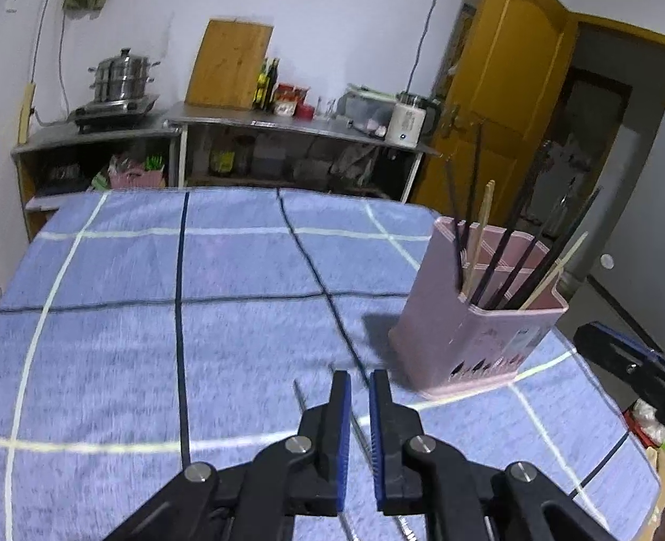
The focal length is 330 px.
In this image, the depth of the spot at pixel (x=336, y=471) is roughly 0.068 m.
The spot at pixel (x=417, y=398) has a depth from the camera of 0.277 m.
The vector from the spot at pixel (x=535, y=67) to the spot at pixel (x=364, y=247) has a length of 1.744 m.
